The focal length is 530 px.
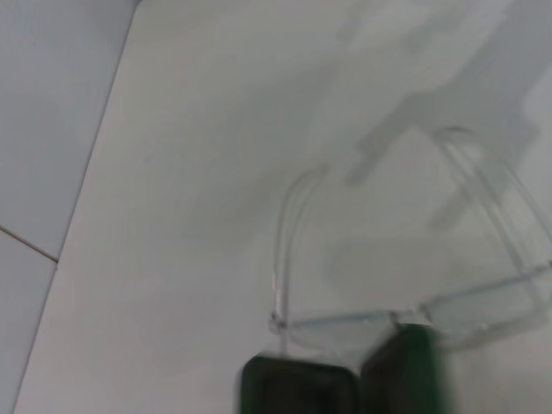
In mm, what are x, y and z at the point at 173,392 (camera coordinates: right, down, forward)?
(-65, 118, 341)

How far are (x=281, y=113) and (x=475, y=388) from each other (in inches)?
10.10

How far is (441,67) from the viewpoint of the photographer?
0.380 meters

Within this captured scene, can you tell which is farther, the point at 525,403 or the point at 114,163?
the point at 114,163

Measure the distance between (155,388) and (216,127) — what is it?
8.75 inches

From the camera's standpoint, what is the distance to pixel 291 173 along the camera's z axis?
39.5 cm

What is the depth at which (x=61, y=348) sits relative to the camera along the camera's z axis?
0.409 metres

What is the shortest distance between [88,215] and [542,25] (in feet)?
1.274

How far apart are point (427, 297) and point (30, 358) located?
31.0 cm

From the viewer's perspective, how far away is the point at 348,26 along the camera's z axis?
454 mm

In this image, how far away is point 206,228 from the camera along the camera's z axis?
40.6 cm

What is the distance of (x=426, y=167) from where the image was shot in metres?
0.340

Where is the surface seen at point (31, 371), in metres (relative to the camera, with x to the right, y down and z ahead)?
(-0.187, 0.126, 0.411)

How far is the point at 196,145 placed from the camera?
46.6 cm

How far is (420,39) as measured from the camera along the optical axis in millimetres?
405

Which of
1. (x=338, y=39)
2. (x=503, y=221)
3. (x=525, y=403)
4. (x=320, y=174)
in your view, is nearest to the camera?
(x=525, y=403)

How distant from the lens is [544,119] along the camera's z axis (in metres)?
0.319

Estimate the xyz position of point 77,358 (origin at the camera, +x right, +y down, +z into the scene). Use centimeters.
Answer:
(-14.6, 11.2, 39.7)

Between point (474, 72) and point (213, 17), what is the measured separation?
0.306 meters

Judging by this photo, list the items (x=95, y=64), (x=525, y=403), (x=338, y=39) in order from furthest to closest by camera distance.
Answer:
(x=95, y=64)
(x=338, y=39)
(x=525, y=403)

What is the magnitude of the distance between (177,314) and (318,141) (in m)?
0.161

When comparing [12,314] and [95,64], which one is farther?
[95,64]

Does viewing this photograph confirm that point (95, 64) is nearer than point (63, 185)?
No
